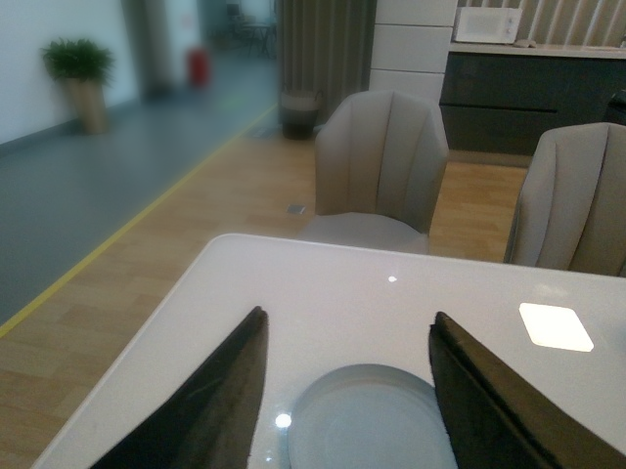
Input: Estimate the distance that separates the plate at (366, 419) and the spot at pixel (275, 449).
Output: It's about 11.1 cm.
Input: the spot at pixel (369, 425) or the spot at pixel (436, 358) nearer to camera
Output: The spot at pixel (436, 358) is closer.
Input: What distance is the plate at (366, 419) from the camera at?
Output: About 46.2 cm.
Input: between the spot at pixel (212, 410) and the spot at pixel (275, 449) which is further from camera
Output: I'd go with the spot at pixel (275, 449).
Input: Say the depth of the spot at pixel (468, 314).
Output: Its depth is about 64.6 cm.
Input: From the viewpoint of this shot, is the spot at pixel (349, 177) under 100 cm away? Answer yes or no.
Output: No.
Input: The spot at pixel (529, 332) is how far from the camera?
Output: Close to 60.8 cm.
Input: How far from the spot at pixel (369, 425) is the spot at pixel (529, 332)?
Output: That's roughly 32.2 cm.
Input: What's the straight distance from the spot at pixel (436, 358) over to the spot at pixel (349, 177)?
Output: The distance is about 122.2 cm.
